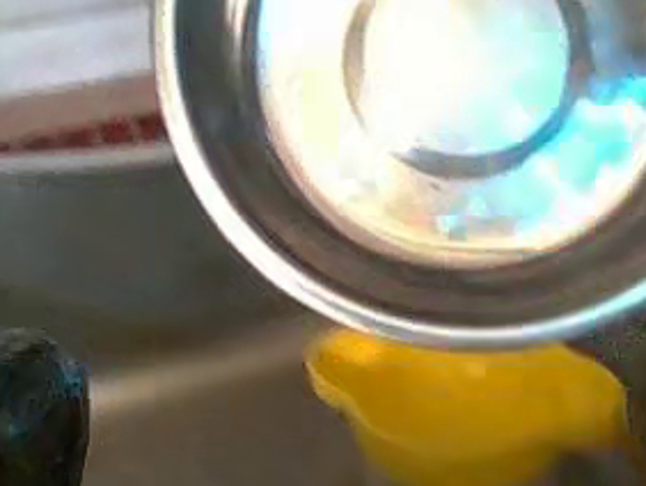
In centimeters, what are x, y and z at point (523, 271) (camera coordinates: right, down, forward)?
(4.8, 0.7, 22.3)

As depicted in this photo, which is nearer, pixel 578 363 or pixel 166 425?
pixel 578 363

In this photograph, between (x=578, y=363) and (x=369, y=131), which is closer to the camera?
(x=369, y=131)

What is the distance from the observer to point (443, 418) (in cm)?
40.8

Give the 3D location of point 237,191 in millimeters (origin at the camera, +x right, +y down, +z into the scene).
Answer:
(-20, -11, 211)

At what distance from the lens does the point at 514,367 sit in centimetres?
42.7

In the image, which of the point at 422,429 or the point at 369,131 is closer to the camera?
the point at 369,131

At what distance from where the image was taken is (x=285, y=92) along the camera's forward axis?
23.2cm

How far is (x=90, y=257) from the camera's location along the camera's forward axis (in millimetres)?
461

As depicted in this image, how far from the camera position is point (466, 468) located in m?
0.39

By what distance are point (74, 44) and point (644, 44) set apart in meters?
0.35

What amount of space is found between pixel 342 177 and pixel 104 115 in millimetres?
271

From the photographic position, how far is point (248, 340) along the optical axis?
508 mm

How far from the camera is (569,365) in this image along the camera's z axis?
16.50 inches

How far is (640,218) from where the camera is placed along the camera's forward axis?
0.22 m

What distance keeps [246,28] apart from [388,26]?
0.114ft

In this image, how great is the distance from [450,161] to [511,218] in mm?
21

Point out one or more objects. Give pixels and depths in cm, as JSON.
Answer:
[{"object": "steel bowl", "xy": [475, 42], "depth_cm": 23.2}, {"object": "yellow cup", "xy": [466, 432], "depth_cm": 39.9}]
